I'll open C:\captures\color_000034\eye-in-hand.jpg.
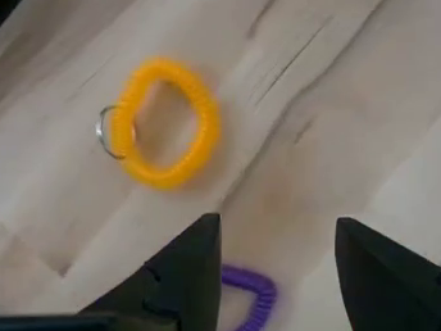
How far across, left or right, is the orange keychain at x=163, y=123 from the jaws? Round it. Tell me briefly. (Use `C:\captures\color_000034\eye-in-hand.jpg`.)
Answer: 0.05 metres left, approximately.
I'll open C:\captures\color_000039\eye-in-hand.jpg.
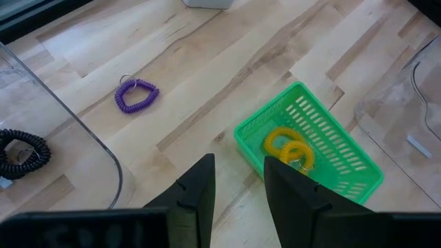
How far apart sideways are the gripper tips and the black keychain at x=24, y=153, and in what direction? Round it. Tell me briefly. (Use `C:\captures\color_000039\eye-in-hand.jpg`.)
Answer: 0.23 metres left or so.
